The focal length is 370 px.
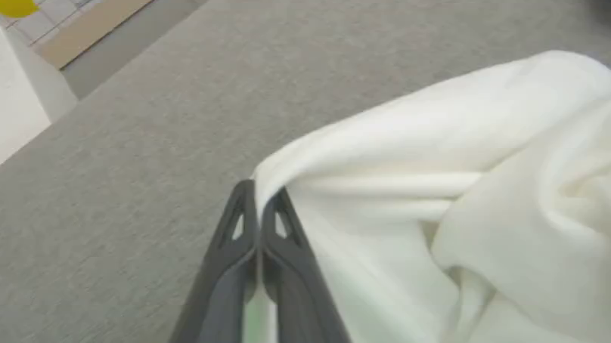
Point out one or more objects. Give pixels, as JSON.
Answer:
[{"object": "white cloth", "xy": [521, 246]}]

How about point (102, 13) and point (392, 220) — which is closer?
point (392, 220)

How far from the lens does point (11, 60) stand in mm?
494

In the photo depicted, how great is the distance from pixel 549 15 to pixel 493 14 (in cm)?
2.2

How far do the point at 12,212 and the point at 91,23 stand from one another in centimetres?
59.9

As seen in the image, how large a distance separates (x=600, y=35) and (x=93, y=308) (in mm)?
241

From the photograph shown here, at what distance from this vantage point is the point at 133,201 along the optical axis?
0.539 feet

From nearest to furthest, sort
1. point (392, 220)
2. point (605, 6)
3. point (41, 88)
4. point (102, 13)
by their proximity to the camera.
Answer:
point (392, 220), point (605, 6), point (41, 88), point (102, 13)

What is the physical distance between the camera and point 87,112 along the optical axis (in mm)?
192

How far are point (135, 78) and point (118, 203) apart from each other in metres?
0.076

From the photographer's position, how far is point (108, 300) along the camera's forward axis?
0.485ft

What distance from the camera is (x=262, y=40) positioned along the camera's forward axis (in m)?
0.190

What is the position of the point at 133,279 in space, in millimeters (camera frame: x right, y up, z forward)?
(-73, -47, 150)

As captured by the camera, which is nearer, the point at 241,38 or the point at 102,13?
the point at 241,38

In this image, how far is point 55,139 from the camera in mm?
190

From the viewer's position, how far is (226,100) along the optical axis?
0.179 meters

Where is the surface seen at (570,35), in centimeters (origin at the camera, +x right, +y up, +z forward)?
(10.9, 5.7, 16.8)

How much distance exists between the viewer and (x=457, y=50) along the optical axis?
0.171m
